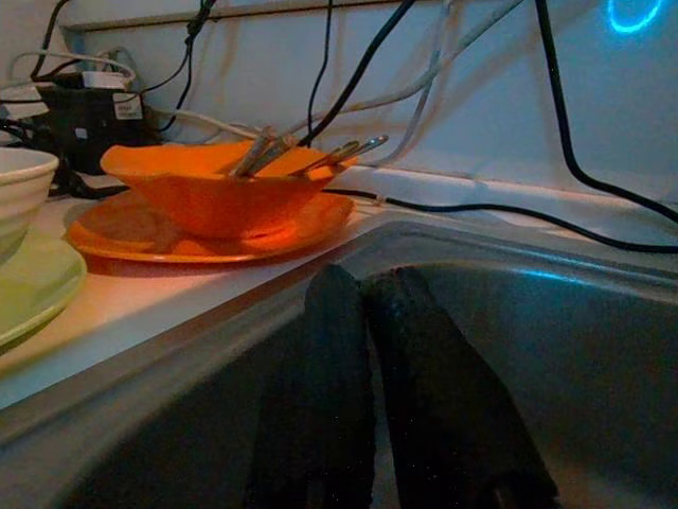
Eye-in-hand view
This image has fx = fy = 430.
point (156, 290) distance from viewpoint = 25.7 centimeters.
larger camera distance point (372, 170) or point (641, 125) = Point (372, 170).
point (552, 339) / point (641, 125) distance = 18.5 centimeters.
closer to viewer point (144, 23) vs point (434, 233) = Point (434, 233).
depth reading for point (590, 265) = 31.2 centimeters.
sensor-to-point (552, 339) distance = 31.4 centimeters.
